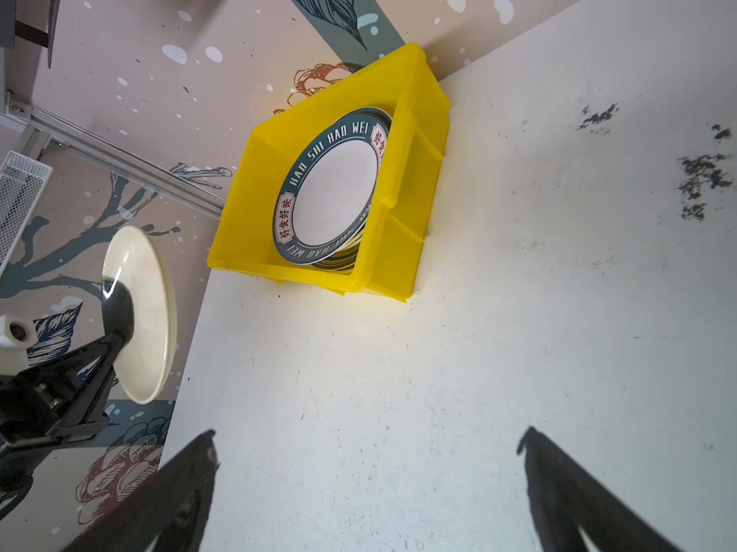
Give the horizontal offset in the image from the fingertips to the yellow plastic bin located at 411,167.
Roughly 4.4cm right.
Where's the top plate located at 324,198 relative to the claw, left or right?
It's left for the top plate located at 324,198.
How far ahead of the fingertips is the yellow plastic bin, measured along the gripper's pointing direction?
About 26.4cm, forward only.
To point my fingers straight at the yellow plastic bin, up or down in my image?
The answer is up.
How far past the fingertips, in the pointing direction, is the top plate located at 324,198?
Around 31.0cm to go.
